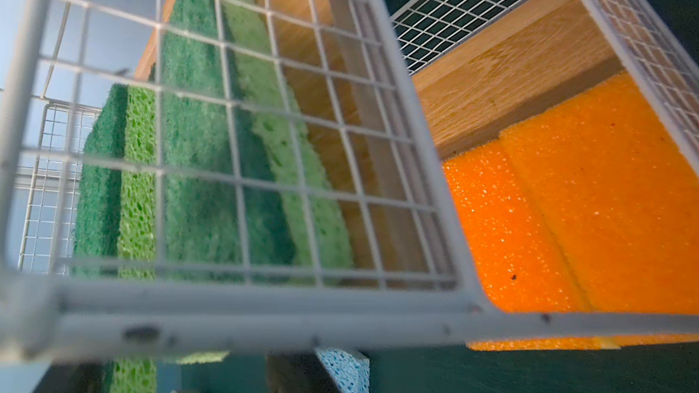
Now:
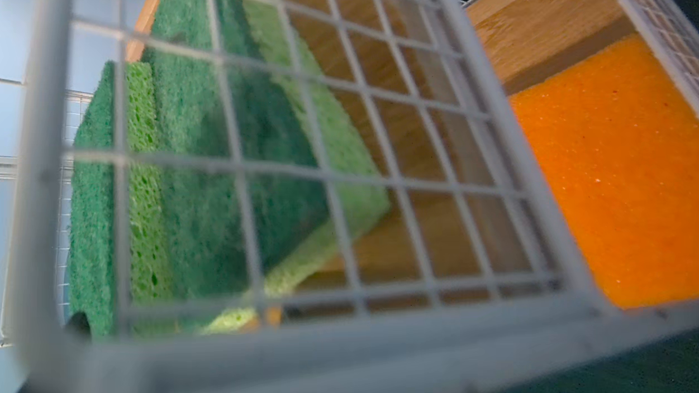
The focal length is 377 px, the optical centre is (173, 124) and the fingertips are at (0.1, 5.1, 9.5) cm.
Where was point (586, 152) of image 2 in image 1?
[585, 184]
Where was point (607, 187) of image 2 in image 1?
[605, 220]
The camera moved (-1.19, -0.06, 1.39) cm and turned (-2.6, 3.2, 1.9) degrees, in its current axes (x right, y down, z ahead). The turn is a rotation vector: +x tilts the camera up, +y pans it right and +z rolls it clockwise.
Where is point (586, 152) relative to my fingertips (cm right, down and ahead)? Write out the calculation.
Match in image 1: (585, 184)
Lens distortion: small
With the camera's turn undone = (585, 184) rotated by (2.6, -3.2, -1.9) degrees = (541, 151)
Shift in x = 541 - 586 = -45 px
Pixels from centre = 541 - 173 = 368 px
Depth = (focal length * move right - pixels from centre * move ahead) / shift = (377 * (-1.19) - 368 * 1.39) / (-45) = (-448.63 - 511.52) / (-45) = -960.15 / (-45) = 21.3 cm
Right of the camera ~ 23.5 cm
Down from the camera ~ 1.5 cm
Offset = (right, down, depth) - fingertips = (23.5, 1.5, 21.3) - (0.1, 5.1, 9.5) = (23.4, -3.6, 11.8) cm
Between the fingers? no
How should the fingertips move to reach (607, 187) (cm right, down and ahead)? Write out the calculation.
Match in image 1: (605, 220)
Lens distortion: small
With the camera's turn undone = (605, 220) rotated by (2.6, -3.2, -1.9) degrees = (558, 184)
Shift in x = 558 - 607 = -49 px
Pixels from centre = 558 - 173 = 385 px
Depth = (focal length * move right - pixels from centre * move ahead) / shift = (377 * (-1.19) - 385 * 1.39) / (-49) = (-448.63 - 535.15) / (-49) = -983.78 / (-49) = 20.1 cm
Right of the camera ~ 23.2 cm
Down from the camera ~ 3.2 cm
Offset = (right, down, depth) - fingertips = (23.2, 3.2, 20.1) - (0.1, 5.1, 9.5) = (23.1, -1.9, 10.6) cm
Between the fingers? no
